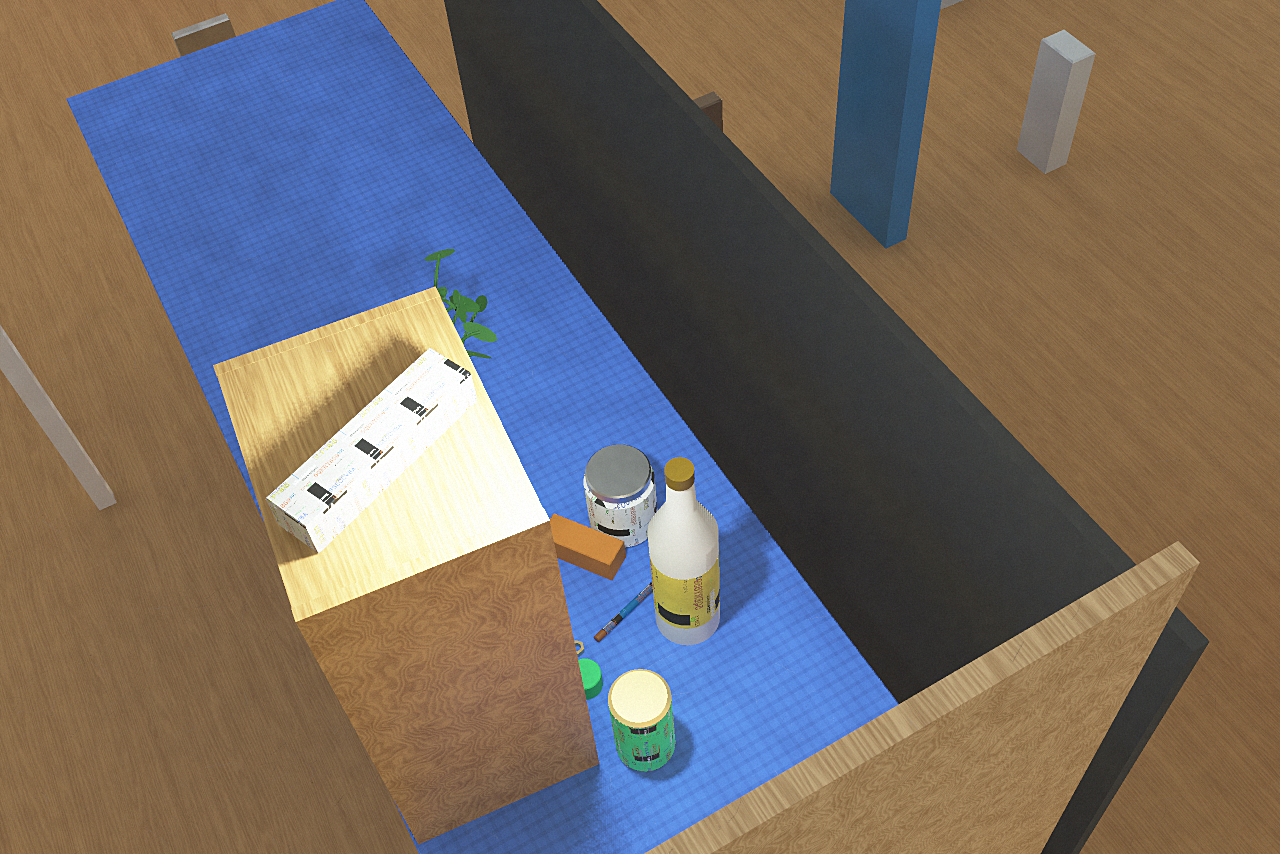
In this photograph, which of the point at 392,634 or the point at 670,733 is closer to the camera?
the point at 392,634

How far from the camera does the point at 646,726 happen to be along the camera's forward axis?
52.42 inches

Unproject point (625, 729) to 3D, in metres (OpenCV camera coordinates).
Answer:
(-0.015, 0.312, 1.343)

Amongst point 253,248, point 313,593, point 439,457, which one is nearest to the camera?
point 313,593

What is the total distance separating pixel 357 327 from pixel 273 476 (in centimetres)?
17.0

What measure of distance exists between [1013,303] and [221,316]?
6.133 ft

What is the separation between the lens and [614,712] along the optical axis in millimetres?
1341

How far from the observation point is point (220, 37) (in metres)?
3.517

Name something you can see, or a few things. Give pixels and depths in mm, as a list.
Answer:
- box (372, 450): 1047 mm
- jar (620, 493): 1517 mm

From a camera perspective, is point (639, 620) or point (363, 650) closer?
point (363, 650)

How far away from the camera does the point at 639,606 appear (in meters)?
1.551

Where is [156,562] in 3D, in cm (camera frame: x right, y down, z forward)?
(-101.2, 28.4, 272.7)

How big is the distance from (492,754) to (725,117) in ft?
8.163

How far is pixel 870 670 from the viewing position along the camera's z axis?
1484mm

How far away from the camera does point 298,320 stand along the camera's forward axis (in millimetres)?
1863

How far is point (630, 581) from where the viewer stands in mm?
1572

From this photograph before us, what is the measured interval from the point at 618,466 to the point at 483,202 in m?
0.632

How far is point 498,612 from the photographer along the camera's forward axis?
43.87 inches
